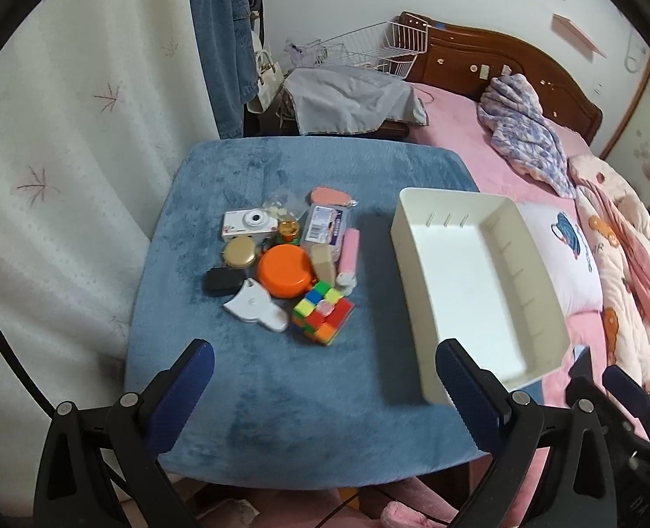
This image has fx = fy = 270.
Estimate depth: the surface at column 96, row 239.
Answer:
It's 28.2 cm away.
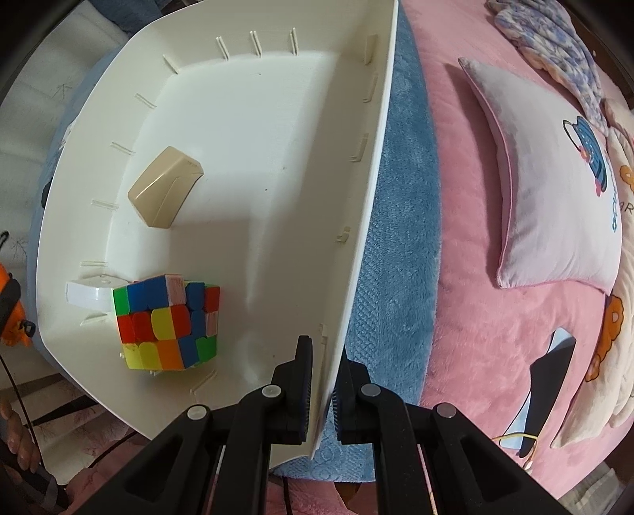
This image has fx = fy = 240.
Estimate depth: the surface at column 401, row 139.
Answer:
It's 15.8 cm away.
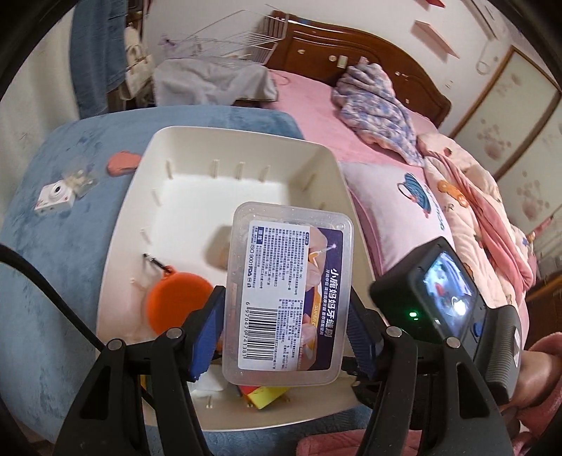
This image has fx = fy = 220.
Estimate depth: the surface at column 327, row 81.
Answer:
It's 106.5 cm away.
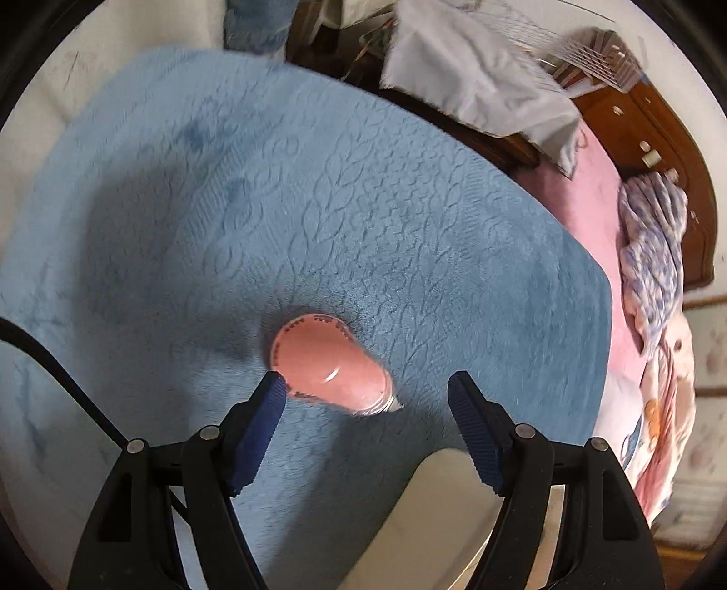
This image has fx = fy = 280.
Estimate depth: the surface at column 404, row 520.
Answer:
It's 13.4 cm away.
